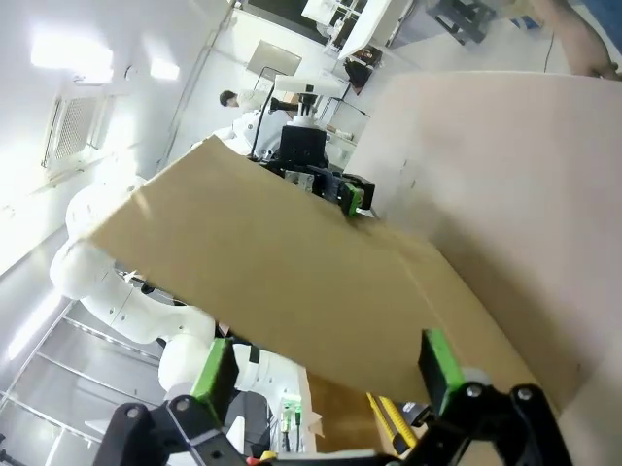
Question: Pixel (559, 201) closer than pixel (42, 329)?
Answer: Yep.

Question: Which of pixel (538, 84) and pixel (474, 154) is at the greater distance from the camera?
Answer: Pixel (474, 154).

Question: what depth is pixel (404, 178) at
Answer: 51.9 centimeters.

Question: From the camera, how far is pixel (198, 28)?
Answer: 417.7 centimeters.

